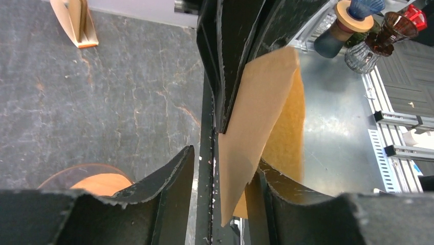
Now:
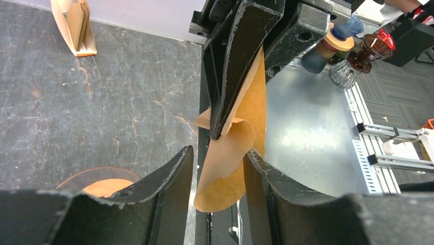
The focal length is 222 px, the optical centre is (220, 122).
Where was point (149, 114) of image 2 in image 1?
[151, 105]
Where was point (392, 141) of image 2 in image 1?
[414, 131]
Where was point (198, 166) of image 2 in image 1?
[200, 158]
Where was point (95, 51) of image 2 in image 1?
[97, 42]
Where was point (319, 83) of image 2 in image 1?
[333, 68]
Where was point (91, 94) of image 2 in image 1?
[93, 86]
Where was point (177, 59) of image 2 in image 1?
[181, 48]
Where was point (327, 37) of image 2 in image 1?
[342, 17]
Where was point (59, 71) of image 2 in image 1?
[61, 63]
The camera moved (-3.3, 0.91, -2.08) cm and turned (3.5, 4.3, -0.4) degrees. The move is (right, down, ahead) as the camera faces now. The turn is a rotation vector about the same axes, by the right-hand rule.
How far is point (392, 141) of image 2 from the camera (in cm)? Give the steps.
Match in image 1: (414, 131)
Lens distortion: small
With the camera's turn undone = (414, 131) rotated by (-3.5, -4.3, 0.4) degrees = (387, 145)
Disparity in x = 387 - 392 = -5 px, too small to triangulate
Depth ≈ 74.6 cm
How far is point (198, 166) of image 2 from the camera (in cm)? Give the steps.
Match in image 1: (200, 158)
Lens distortion: small
With the camera's turn undone = (200, 158) rotated by (-3.5, -4.3, 0.4) degrees = (182, 172)
Disparity in x = 182 - 198 = -16 px
Pixels from centre = 182 - 220 = -38 px
Depth = (focal length · move right - pixels from centre · move ahead) / disparity = (222 · (-3.3) - (-38) · (-2.08)) / (-16) = (-732.6 - 79.04) / (-16) = -811.64 / (-16) = 50.7 cm
